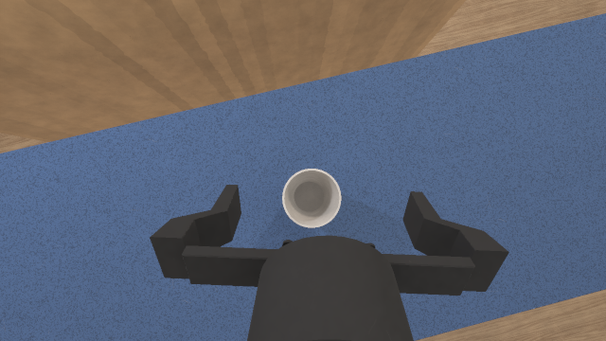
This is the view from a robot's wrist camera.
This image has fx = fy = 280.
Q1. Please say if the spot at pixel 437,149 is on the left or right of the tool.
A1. right

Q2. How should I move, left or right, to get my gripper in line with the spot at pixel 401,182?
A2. right

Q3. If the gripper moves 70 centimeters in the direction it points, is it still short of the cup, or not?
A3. no

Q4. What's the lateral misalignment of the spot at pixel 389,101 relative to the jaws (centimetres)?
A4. right 14 centimeters

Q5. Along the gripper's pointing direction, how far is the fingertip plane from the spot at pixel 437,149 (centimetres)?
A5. around 35 centimeters

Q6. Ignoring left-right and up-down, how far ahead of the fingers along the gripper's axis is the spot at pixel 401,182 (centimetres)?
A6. around 31 centimeters

